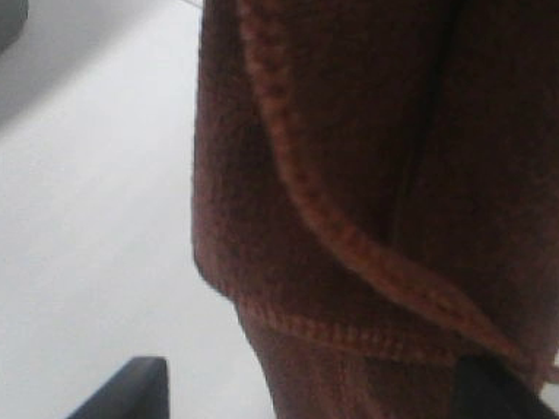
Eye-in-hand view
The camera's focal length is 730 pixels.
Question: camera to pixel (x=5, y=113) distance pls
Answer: 17.7 in

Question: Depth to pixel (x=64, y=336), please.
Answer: 14.0 in

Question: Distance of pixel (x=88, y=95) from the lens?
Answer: 18.4 in

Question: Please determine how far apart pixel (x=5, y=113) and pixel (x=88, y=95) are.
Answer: 2.0 in

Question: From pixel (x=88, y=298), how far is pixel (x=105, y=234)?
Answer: 1.6 in

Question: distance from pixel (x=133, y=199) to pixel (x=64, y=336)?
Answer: 3.6 in

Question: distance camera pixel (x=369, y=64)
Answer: 4.1 in

